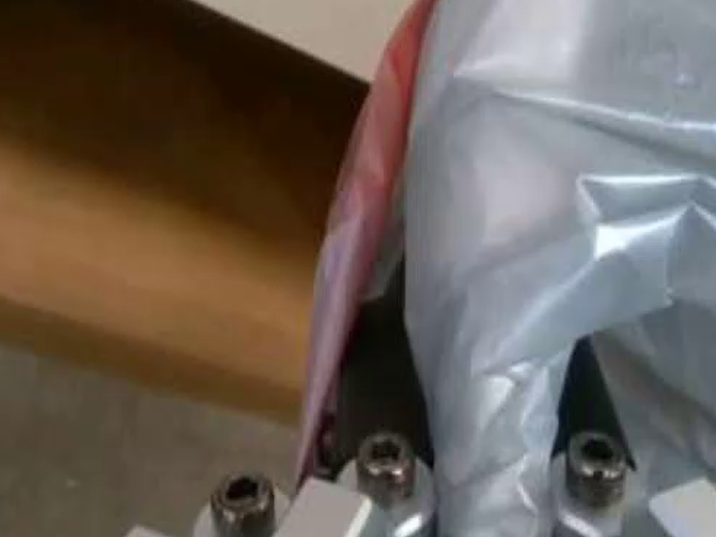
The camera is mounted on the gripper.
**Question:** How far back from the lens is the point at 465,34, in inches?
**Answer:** Estimated at 4.6 inches.

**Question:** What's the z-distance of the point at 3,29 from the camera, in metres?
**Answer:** The point at 3,29 sits about 0.485 metres away.

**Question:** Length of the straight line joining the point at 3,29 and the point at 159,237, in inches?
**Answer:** Looks like 5.9 inches.

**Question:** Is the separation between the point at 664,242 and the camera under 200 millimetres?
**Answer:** Yes.

